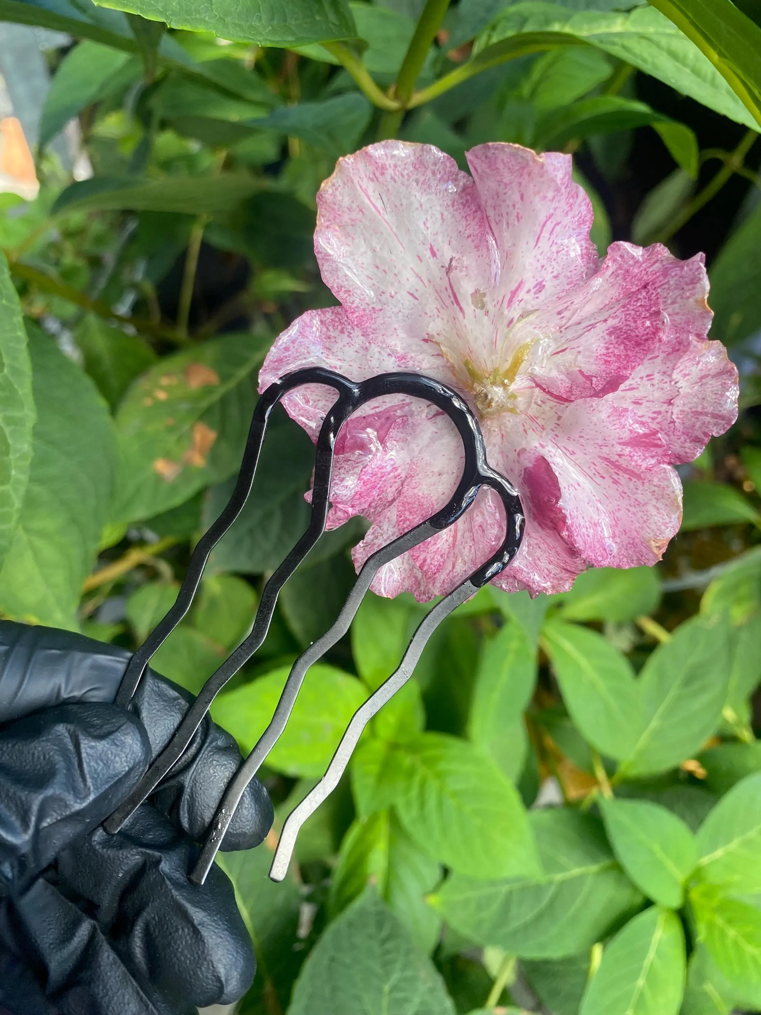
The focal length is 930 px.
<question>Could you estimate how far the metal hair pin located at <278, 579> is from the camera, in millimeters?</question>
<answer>139 mm.</answer>
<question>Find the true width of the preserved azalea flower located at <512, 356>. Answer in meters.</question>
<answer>0.080 m.</answer>
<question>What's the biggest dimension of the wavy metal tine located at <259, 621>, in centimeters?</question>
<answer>7.6 cm.</answer>
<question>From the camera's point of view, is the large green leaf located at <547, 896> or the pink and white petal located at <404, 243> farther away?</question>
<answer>The large green leaf.</answer>
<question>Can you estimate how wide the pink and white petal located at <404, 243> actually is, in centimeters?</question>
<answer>3.1 cm.</answer>
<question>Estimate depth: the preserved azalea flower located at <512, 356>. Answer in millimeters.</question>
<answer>153 mm.</answer>
